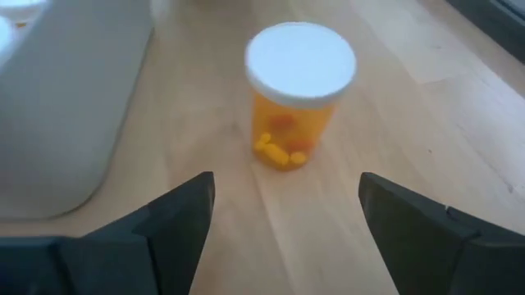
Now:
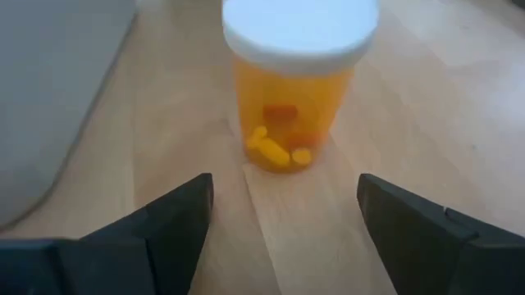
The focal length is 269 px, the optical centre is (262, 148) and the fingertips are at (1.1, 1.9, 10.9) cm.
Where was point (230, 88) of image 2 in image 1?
[243, 102]
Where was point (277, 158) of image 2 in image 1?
[278, 159]
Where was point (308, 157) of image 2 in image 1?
[303, 158]
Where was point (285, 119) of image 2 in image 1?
[286, 127]
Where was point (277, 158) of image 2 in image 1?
[278, 159]
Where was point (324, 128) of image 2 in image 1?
[315, 137]
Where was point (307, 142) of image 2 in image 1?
[303, 147]
